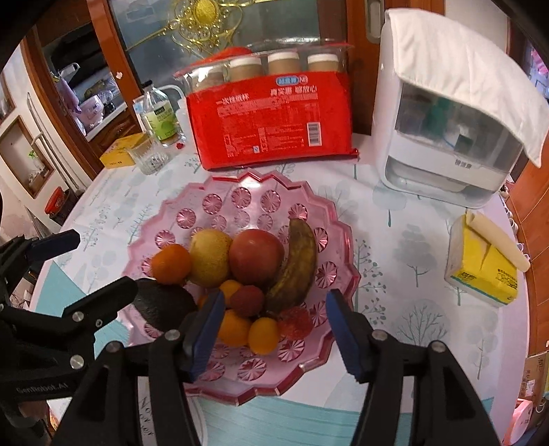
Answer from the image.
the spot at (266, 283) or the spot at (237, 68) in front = spot at (266, 283)
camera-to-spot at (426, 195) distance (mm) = 299
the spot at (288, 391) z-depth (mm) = 179
